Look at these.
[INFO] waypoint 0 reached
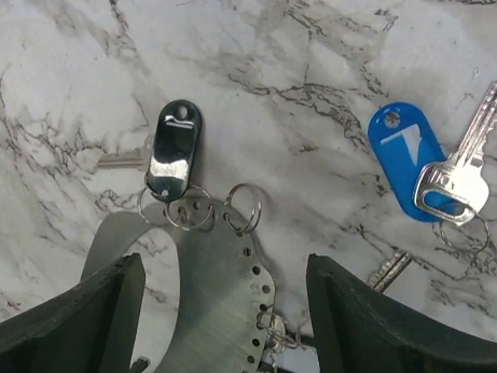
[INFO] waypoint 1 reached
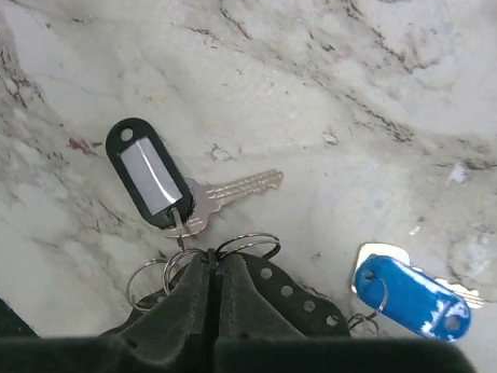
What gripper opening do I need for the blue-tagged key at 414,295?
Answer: 0.9 inches
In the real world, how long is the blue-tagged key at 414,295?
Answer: 2.0 inches
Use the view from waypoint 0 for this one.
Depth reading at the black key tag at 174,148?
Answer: 7.8 inches
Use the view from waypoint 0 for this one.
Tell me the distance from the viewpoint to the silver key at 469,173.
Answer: 6.1 inches
